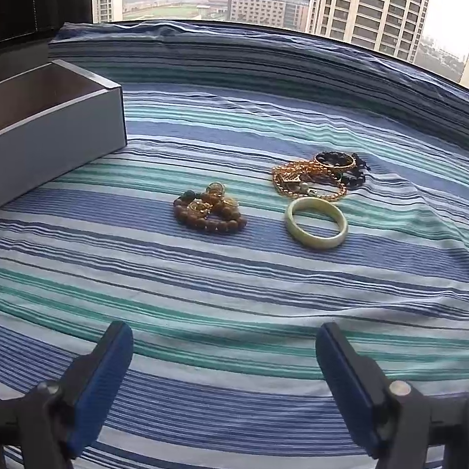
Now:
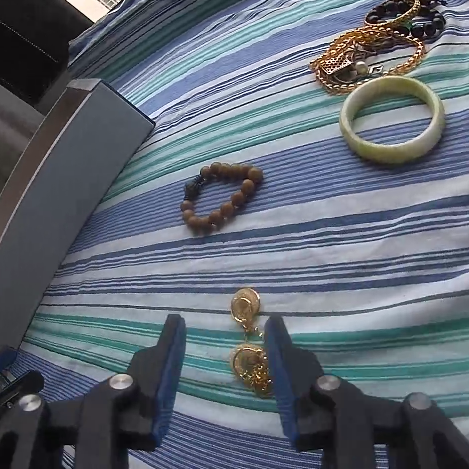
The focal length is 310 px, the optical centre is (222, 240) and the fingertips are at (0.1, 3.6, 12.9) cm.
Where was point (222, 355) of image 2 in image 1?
[182, 327]
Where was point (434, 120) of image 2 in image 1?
[342, 233]
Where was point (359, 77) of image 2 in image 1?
[300, 191]
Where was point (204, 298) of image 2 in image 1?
[166, 287]
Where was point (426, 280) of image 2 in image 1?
[323, 308]
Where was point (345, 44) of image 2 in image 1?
[299, 167]
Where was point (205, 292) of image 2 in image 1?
[168, 283]
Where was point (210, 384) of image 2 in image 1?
[170, 349]
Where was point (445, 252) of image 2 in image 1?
[335, 297]
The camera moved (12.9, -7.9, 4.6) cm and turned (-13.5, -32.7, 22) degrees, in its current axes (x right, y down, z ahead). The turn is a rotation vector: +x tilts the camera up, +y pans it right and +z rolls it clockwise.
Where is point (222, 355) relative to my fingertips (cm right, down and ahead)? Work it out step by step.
Match in image 1: (182, 327)
Lens distortion: small
With the camera's turn undone = (182, 327) rotated by (13.5, 32.7, -22) degrees = (389, 230)
Parallax in x = 389 - 222 = 167 px
Pixels from centre = 389 - 222 = 167 px
Depth = (focal length · move right - pixels from centre · move ahead) / parallax = (310 · 12.9 - 167 · 4.6) / 167 = (3999 - 768.2) / 167 = 3230.8 / 167 = 19.3 cm
Right of the camera ≈ 0.0 cm
Down from the camera ≈ 7.5 cm
From the fingertips = (right, down, depth) - fingertips = (0.0, 7.5, 19.3) - (0.1, 3.6, 12.9) = (-0.1, 3.9, 6.4) cm
Between the fingers? no
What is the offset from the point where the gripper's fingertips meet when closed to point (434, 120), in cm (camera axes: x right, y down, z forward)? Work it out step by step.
Match in image 1: (342, 233)
Lens distortion: too large to triangulate
Depth ≈ 15.1 cm
Right of the camera ≈ 13.4 cm
Down from the camera ≈ -7.5 cm
From the fingertips = (right, down, depth) - fingertips = (13.4, -7.5, 15.1) - (0.1, 3.6, 12.9) = (13.3, -11.1, 2.2) cm
Between the fingers? no
